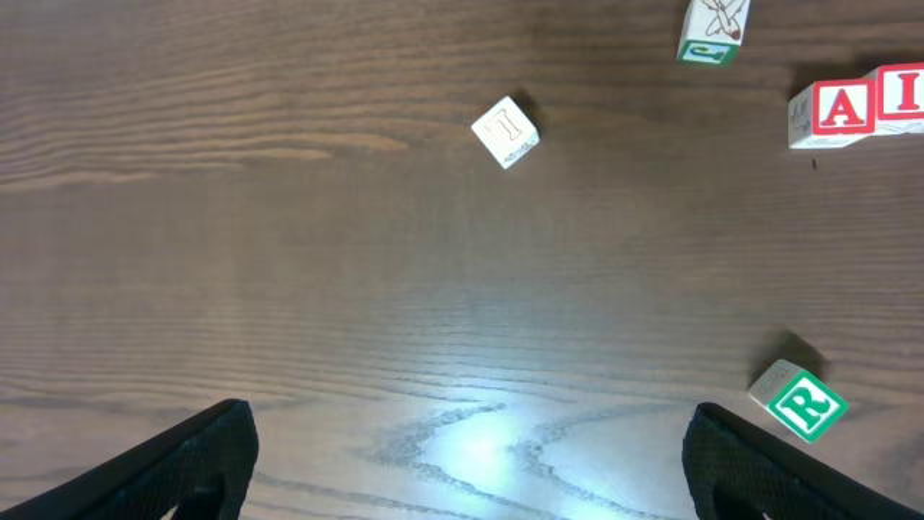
The side-to-side move that centers the gripper on the red-edged block at (845, 96) is 20.2 cm right.
To face the red-edged block at (845, 96) head-on, the arm should shift in its camera frame up.
Along where the gripper points, the separation between its tips and the red-edged block at (845, 96) is 19.0 cm.
